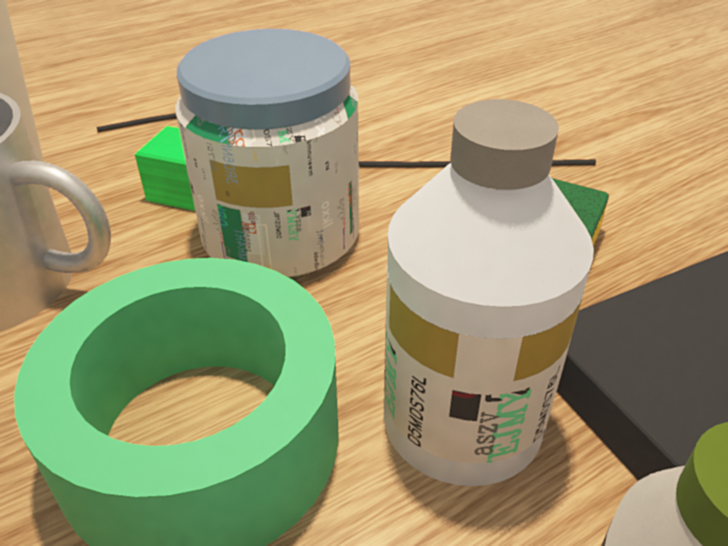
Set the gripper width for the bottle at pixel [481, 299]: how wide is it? 6.2 centimetres.
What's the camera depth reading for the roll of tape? 28.8 centimetres.
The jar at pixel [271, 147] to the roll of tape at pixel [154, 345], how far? 9.7 centimetres.
